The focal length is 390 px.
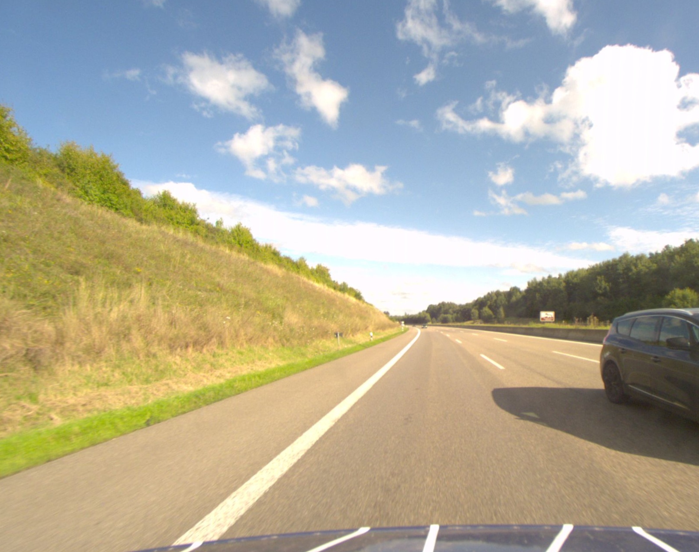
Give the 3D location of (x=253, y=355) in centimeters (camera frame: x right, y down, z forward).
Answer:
(-404, 365, 1861)

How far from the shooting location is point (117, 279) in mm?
17676

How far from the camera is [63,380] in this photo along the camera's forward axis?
10.3 m

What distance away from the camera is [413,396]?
859 cm

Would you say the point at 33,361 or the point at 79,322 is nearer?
the point at 33,361

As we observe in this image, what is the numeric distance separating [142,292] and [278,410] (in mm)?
9627

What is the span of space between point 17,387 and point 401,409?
7.70 meters

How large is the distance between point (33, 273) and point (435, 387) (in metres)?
12.3

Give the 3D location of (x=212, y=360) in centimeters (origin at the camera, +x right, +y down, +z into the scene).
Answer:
(-481, 323, 1578)

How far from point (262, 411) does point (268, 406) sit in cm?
46

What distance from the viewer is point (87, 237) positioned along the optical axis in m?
20.9

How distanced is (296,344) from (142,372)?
42.9 feet

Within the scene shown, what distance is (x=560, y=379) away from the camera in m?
8.76

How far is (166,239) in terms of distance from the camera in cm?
3120

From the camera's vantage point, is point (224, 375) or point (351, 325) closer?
point (224, 375)

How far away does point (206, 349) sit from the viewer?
620 inches

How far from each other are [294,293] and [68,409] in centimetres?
3417

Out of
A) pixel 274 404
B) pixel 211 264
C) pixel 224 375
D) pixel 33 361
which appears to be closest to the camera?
pixel 274 404

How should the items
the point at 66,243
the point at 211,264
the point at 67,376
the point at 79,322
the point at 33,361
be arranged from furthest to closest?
1. the point at 211,264
2. the point at 66,243
3. the point at 79,322
4. the point at 67,376
5. the point at 33,361

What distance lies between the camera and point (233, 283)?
31.4 m

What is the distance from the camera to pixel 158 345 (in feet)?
45.8

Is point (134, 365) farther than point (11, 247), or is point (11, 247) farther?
point (11, 247)

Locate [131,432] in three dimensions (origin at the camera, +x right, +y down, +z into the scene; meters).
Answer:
(-3.34, 2.52, 6.90)
